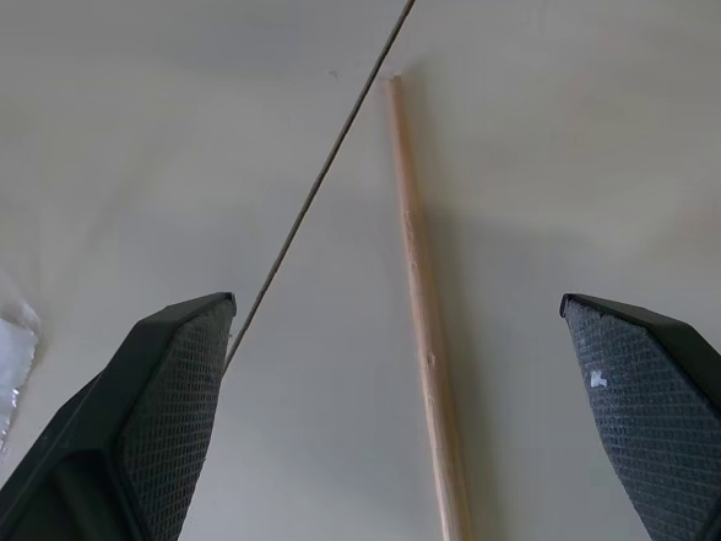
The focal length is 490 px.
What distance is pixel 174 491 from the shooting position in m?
0.070

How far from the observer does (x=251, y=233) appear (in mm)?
140

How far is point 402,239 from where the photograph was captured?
12.8 cm

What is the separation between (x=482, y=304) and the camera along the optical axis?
0.121 meters

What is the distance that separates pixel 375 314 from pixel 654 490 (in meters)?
0.072

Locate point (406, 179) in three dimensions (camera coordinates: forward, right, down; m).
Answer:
(0.129, 0.012, -0.024)

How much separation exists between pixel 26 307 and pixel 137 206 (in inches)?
2.18

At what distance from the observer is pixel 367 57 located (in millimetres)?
133

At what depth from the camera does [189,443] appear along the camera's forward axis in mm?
75

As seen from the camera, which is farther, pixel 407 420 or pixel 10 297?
pixel 10 297

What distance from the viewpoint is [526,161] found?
4.74 inches

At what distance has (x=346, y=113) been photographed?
0.134 meters

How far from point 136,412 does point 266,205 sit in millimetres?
87

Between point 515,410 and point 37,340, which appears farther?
point 37,340

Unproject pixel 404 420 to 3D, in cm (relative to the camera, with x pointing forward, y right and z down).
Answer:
(12.4, 1.1, 3.8)

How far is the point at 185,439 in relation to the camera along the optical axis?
74 millimetres

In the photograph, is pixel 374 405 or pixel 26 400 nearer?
pixel 374 405

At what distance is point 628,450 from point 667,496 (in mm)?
10

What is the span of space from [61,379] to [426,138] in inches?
5.45

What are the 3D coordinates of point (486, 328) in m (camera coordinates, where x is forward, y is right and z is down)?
(0.120, 0.031, 0.014)

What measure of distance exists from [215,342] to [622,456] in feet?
0.244
